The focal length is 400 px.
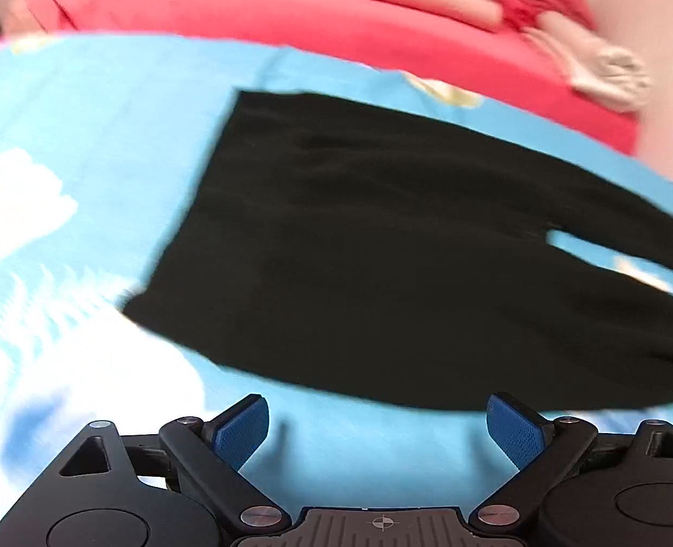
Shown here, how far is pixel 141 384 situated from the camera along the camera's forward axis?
0.182 metres

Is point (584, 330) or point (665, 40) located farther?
point (665, 40)

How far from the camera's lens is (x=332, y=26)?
2.489ft

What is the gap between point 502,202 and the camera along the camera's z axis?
31.4 centimetres

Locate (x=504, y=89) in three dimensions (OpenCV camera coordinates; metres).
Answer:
(0.386, -0.446, 0.830)

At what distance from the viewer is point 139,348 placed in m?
0.194

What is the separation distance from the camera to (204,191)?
263 millimetres

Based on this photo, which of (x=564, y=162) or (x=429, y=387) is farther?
(x=564, y=162)

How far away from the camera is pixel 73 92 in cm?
32.3

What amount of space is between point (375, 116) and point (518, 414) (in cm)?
32.0

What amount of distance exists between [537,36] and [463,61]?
0.425 metres

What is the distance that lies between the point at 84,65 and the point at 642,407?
0.637 m

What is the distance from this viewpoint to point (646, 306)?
0.832 ft

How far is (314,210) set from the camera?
0.263 m

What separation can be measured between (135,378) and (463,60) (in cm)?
90.4

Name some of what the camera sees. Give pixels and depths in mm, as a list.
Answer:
- rolled pale cloth [606,70]: 744 mm
- blue flowered bed sheet [67,161]: 274 mm
- red bed [256,6]: 728 mm

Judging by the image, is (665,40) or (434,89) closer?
(434,89)

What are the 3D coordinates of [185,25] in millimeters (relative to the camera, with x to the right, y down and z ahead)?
(-354, -560, 739)
